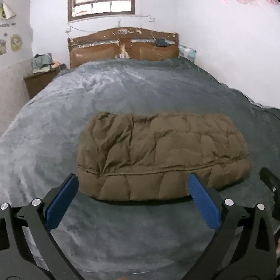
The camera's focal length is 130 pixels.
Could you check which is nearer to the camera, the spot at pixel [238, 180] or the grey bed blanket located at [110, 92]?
Pretty sure it's the spot at pixel [238, 180].
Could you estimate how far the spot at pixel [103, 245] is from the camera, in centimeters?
The camera is 20.7 cm from the spot at pixel [103, 245].
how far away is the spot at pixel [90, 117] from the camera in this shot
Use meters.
Looks like 0.565 m.
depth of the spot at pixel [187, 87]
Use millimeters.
Depth: 933 mm.
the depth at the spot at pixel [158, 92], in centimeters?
Close to 81.3 cm.
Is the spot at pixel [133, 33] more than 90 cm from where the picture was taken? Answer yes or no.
yes
